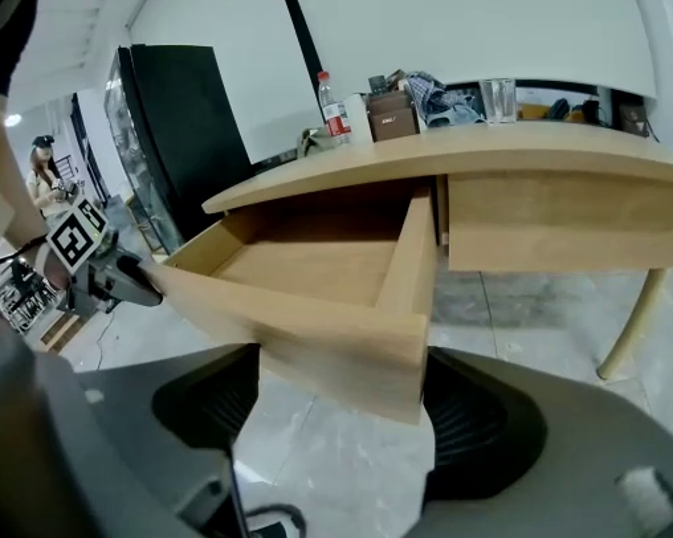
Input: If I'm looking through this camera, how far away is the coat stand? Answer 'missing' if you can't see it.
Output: missing
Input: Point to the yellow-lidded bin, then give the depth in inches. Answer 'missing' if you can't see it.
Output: missing
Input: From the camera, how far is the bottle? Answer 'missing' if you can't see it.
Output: 17.8 inches
